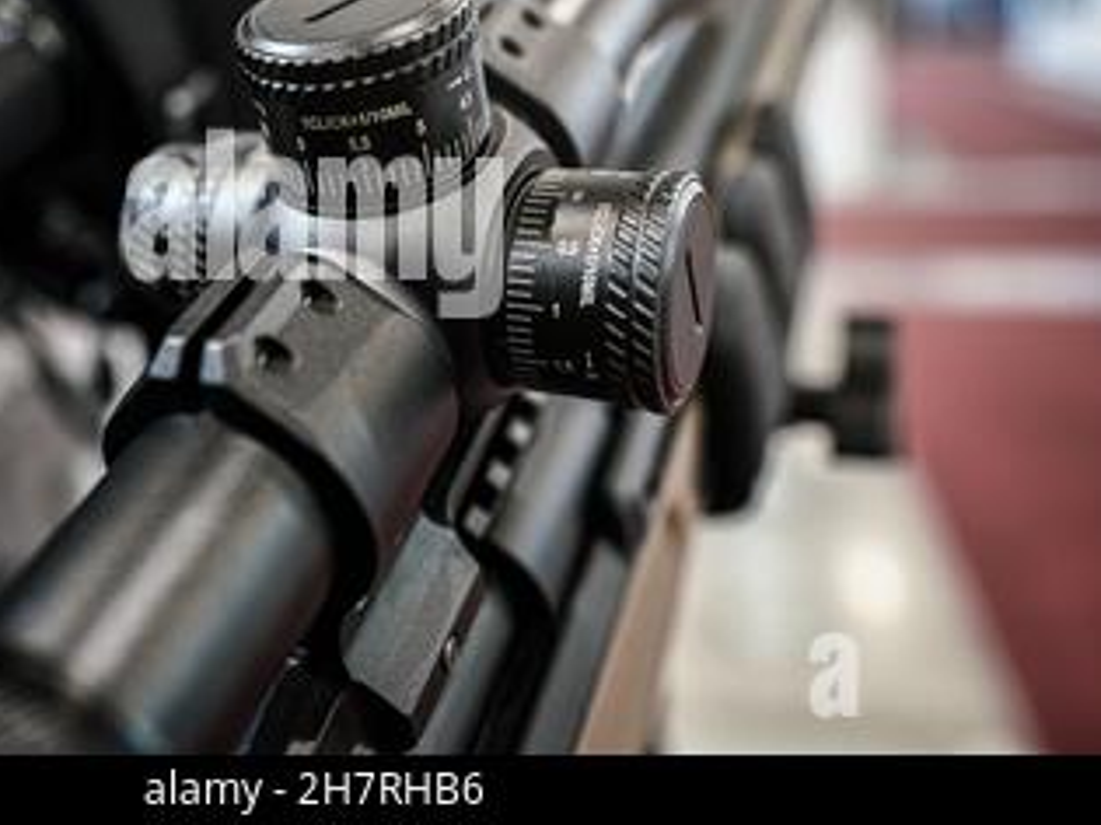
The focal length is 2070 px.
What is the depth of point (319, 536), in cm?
26.5
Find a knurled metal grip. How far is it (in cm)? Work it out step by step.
Position in the image: (609, 288)
Endpoints: (592, 396), (627, 173)
Size in pixels = sqrt((627 - 592)^2 + (396 - 173)^2) = 226 px
Actual size ≈ 3.2 cm
Distance from the camera = focal length * actual size / size in pixels = 2070 * 3.2 / 226 = 29.3 cm
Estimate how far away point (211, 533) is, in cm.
25.4
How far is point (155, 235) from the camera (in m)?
0.319
